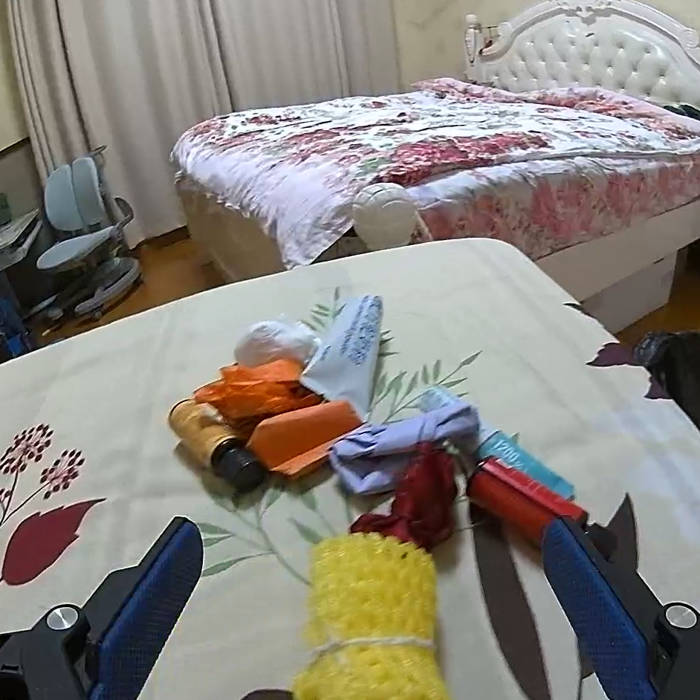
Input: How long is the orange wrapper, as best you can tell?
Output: ~0.058 metres.
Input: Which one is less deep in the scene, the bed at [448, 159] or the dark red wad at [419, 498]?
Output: The dark red wad.
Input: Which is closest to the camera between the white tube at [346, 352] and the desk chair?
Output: The white tube.
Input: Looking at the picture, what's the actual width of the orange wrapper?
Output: ~0.032 metres.
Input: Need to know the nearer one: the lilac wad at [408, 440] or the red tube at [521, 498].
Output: The red tube.
